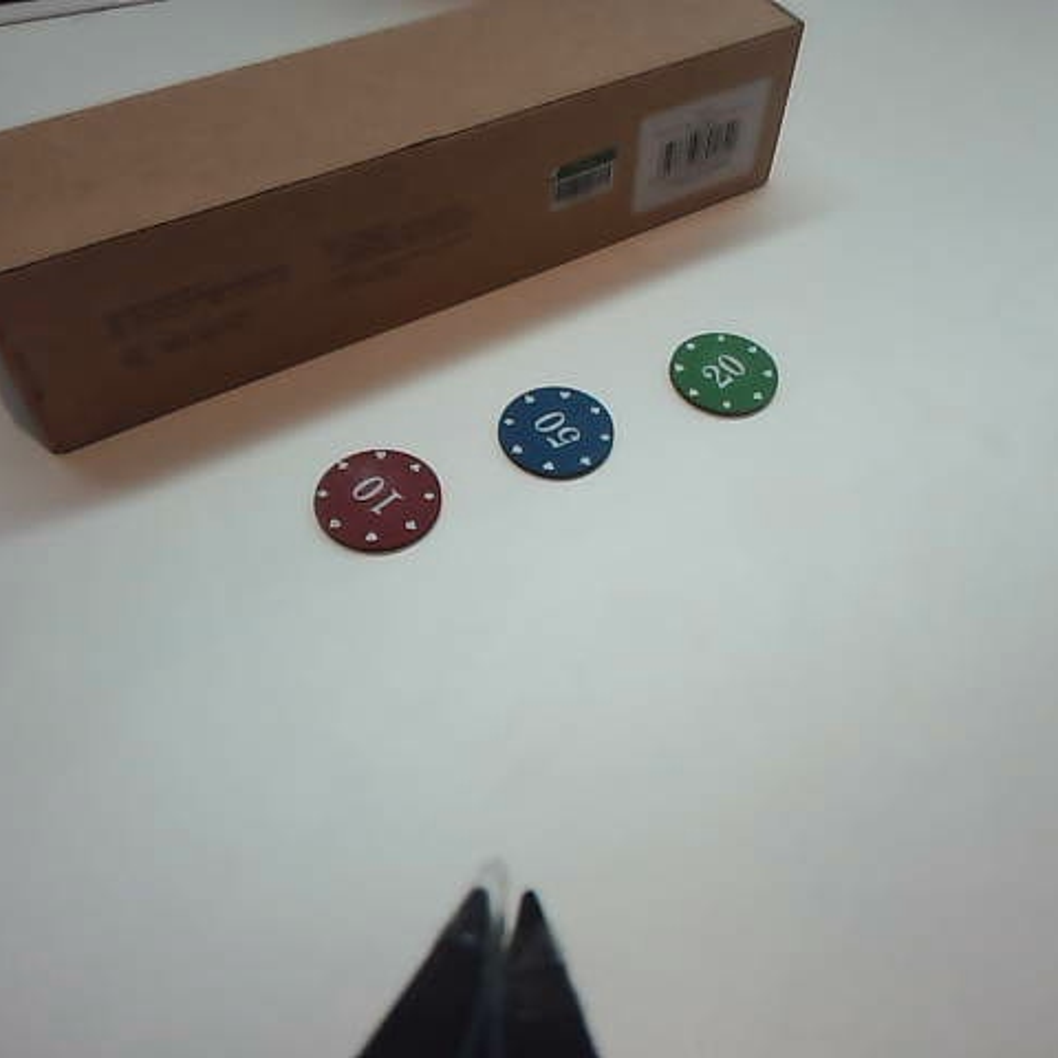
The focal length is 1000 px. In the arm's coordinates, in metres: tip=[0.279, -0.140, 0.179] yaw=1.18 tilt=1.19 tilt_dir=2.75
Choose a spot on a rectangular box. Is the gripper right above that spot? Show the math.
Rectangular box: at (358, 199)
Going straight down, the gripper lands: below the picture
Gap right in the picture ~ -0.067 m
Gap up in the picture ~ 0.243 m
Picture right, in the arm's axes = (cos(yaw), sin(yaw)) = (cos(1.18), sin(1.18)) = (0.381, 0.925)
Picture up, in the arm's axes = (-sin(yaw), cos(yaw)) = (-0.925, 0.381)
Move = gap right * picture right + gap up * picture up = -0.067 * (0.381, 0.925) + 0.243 * (-0.925, 0.381) = (-0.250, 0.031) m
New position = tip + move = (0.279, -0.140) + (-0.250, 0.031) = (0.029, -0.109) m
Distance to move = sqrt((-0.250)**2 + 0.031**2) = 0.252 m
Lined up (within 0.02 m)? 0.252 >= 0.02, so no
